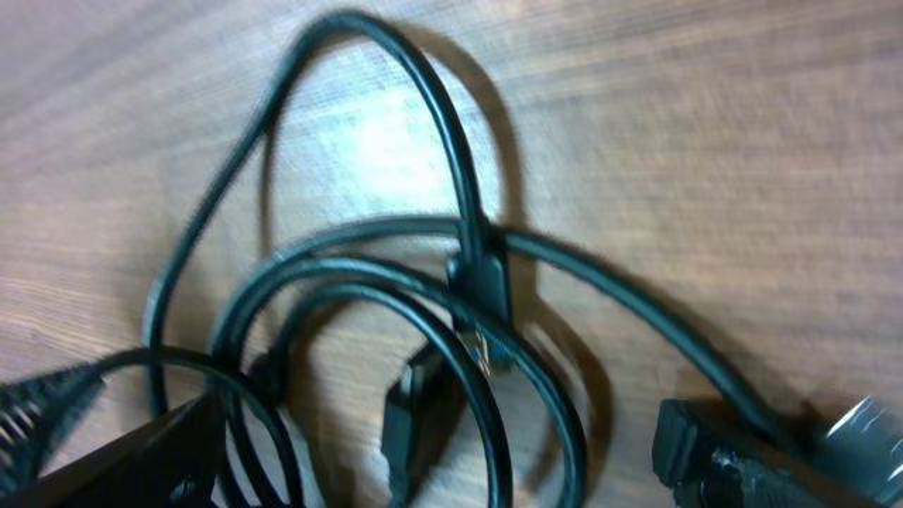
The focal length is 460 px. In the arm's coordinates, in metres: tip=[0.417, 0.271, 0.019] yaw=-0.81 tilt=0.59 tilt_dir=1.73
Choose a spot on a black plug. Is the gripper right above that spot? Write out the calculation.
Black plug: pixel (425, 397)
Spot straight below the gripper: (485, 388)
Error right in the image ≈ -0.015 m
Error up in the image ≈ -0.005 m
Image right, in the arm's axes = (cos(yaw), sin(yaw)) = (cos(-0.81), sin(-0.81)) = (0.689, -0.724)
Image up, in the arm's axes = (-sin(yaw), cos(yaw)) = (0.724, 0.689)
Move = error right · image right + error up · image up = -0.015 · (0.689, -0.724) + (-0.005) · (0.724, 0.689) = (-0.014, 0.007) m
Goal = tip + move = (0.417, 0.271) + (-0.014, 0.007) = (0.403, 0.278) m
Distance to move = √((-0.014)² + 0.007²) = 0.016 m
Lined up (within 0.02 m)? 0.016 < 0.02, so yes
